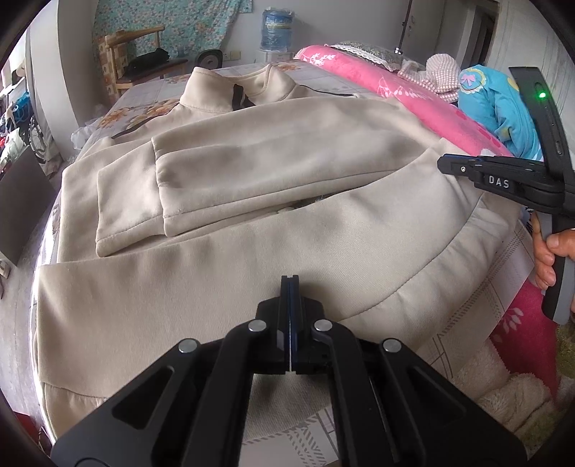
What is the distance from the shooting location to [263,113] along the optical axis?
23.5cm

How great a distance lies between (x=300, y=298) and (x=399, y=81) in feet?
2.087

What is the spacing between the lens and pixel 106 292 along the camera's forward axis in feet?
0.339

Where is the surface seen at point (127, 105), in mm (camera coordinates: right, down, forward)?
(-350, -275, 324)

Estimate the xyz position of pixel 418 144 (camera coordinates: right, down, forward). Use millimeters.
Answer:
(173, -118, 238)

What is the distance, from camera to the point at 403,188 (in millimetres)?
178

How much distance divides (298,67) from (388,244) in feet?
1.924

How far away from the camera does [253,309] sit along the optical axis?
0.119m

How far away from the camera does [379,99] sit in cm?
31.9

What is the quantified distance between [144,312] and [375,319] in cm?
13.8

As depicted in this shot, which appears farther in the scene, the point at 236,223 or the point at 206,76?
the point at 206,76

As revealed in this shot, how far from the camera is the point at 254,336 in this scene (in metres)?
0.074

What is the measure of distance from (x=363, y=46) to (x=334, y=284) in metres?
0.895

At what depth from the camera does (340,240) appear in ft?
0.473

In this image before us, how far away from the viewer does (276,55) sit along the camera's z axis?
1.377 m

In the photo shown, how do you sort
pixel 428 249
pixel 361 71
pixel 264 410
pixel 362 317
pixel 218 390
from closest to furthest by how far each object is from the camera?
pixel 218 390 < pixel 264 410 < pixel 362 317 < pixel 428 249 < pixel 361 71

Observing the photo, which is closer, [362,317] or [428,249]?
[362,317]
